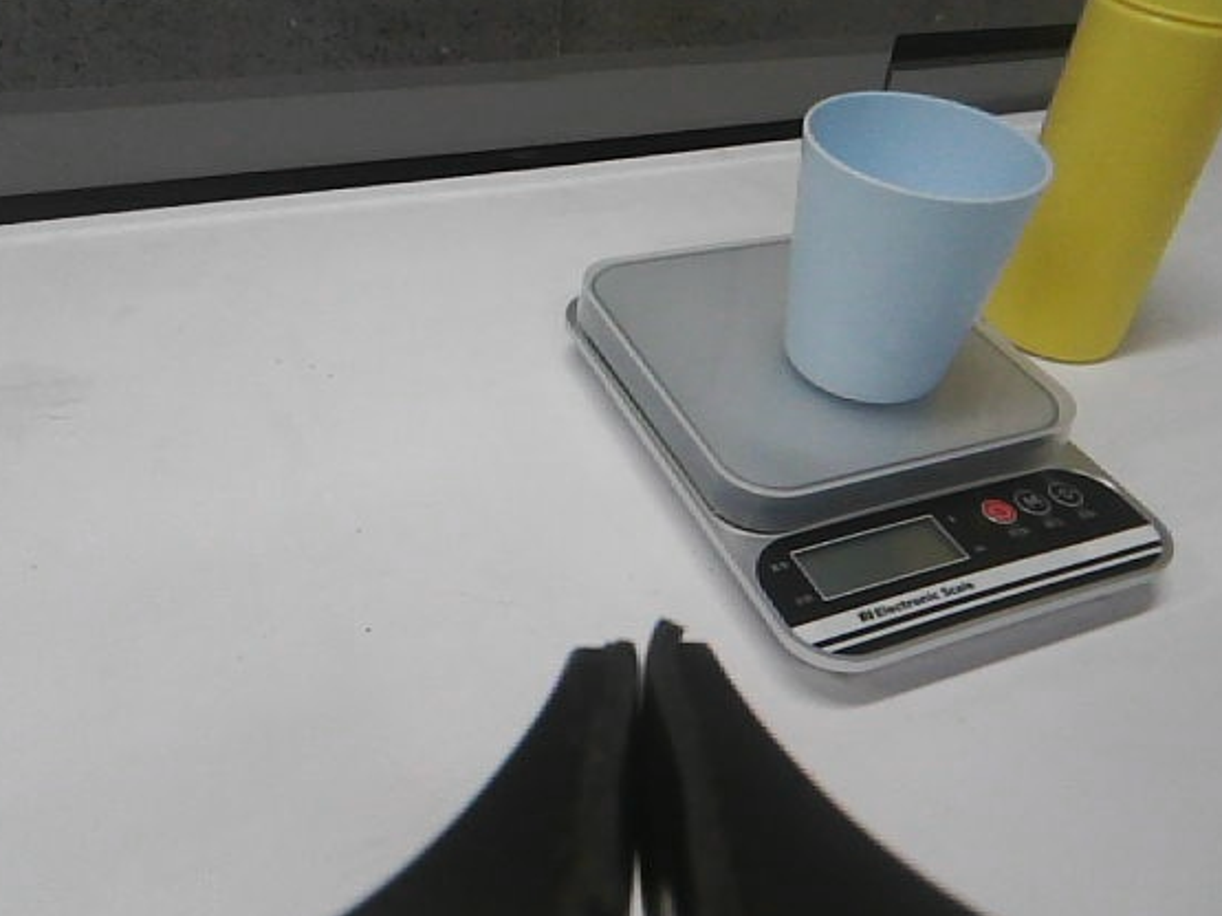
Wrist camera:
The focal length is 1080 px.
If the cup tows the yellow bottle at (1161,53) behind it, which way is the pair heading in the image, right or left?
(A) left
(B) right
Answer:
(A)
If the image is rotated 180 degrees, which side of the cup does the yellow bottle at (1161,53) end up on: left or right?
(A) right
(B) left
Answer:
(B)
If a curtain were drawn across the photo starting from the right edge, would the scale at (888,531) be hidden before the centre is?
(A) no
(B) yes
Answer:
(B)
